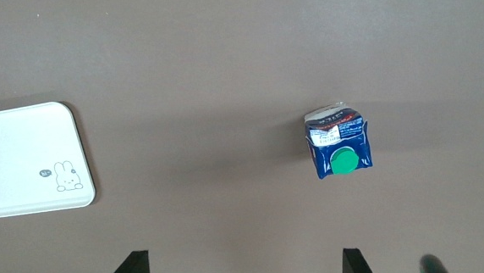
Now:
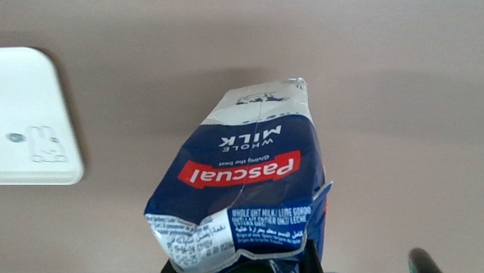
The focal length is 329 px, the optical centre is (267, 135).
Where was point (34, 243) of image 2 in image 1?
[59, 266]
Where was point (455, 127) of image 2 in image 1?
[376, 119]
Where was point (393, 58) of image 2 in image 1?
[313, 72]
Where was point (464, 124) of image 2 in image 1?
[381, 115]
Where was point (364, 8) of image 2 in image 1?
[283, 40]
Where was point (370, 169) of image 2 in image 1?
hidden
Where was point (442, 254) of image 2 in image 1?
[398, 235]
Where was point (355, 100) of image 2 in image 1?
[292, 108]
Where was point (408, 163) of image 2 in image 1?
hidden
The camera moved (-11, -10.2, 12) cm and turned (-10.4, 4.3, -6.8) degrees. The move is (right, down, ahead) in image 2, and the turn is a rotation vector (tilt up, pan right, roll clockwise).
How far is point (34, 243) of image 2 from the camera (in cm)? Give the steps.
In image 1: (59, 266)
Lens distortion: small
Without the rotation = (59, 266) rotated by (10.4, -4.3, 6.8) degrees = (23, 179)
Disparity in y = 179 - 243 = -64 px
Pixels from centre = 179 - 135 = 44 px
Depth = (focal length * move down - pixels from centre * move ahead) / disparity = (329 * (-10.2) - 44 * 12) / (-64) = (-3355.8 - 528) / (-64) = -3883.8 / (-64) = 60.7 cm
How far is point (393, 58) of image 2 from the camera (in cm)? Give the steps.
In image 1: (313, 72)
Lens distortion: small
Without the rotation = (313, 72) rotated by (10.4, -4.3, 6.8) degrees = (301, 13)
Disparity in x = 301 - 393 = -92 px
Pixels from centre = 301 - 267 = 34 px
Depth = (focal length * move right - pixels from centre * move ahead) / disparity = (329 * (-11) - 34 * 12) / (-92) = (-3619 - 408) / (-92) = -4027 / (-92) = 43.8 cm
